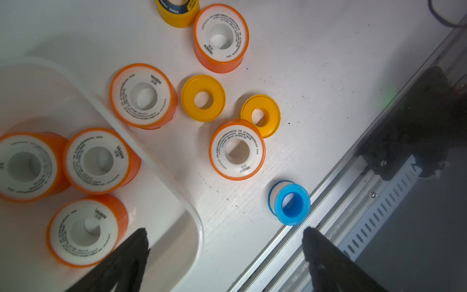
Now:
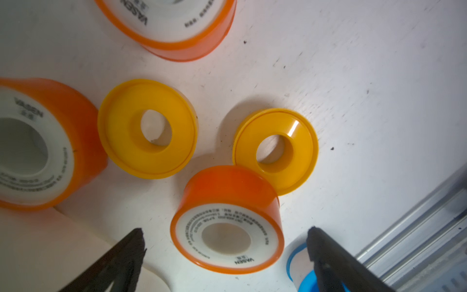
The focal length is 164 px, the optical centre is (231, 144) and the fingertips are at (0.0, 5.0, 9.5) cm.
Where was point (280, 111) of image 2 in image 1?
[262, 96]
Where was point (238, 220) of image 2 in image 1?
[244, 137]
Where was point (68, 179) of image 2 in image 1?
[162, 114]
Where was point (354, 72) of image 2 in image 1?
[295, 87]
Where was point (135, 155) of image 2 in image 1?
[193, 110]
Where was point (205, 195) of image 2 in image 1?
[230, 123]
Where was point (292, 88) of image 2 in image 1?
[267, 91]
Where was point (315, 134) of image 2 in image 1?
[278, 108]
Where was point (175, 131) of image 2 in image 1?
[215, 100]
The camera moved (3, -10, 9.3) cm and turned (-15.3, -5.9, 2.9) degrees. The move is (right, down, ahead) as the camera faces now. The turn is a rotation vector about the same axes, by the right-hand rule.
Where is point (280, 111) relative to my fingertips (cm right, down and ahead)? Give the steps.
In image 1: (262, 96)
Lens distortion: small
Corrected for the turn = (262, 96) rotated by (15.3, 5.9, -2.9) degrees = (281, 39)
Parallax in y = 39 - 111 = -72 px
Pixels from centre = 39 - 144 = -105 px
Depth = (focal length * move down - pixels from centre * move ahead) / parallax = (164 * (-10) - (-105) * 9.3) / (-72) = (-1640 - (-976.5)) / (-72) = -663.5 / (-72) = 9.2 cm
Right of the camera ≈ 2.8 cm
Down from the camera ≈ -1.7 cm
Offset = (right, down, depth) - fingertips = (2.8, -1.7, 9.2) - (0.0, 5.0, 9.5) = (2.8, -6.7, -0.3) cm
Between the fingers? no
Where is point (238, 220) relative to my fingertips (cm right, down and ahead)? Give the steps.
In image 1: (244, 137)
Lens distortion: small
Corrected for the turn = (244, 137) rotated by (15.3, 5.9, -2.9) degrees = (261, 90)
Parallax in y = 90 - 220 = -130 px
Pixels from centre = 90 - 144 = -54 px
Depth = (focal length * move down - pixels from centre * move ahead) / parallax = (164 * (-10) - (-54) * 9.3) / (-130) = (-1640 - (-502.2)) / (-130) = -1137.8 / (-130) = 8.8 cm
Right of the camera ≈ 0.4 cm
Down from the camera ≈ 3.8 cm
Offset = (right, down, depth) - fingertips = (0.4, 3.8, 8.8) - (0.0, 5.0, 9.5) = (0.4, -1.2, -0.7) cm
Between the fingers? maybe
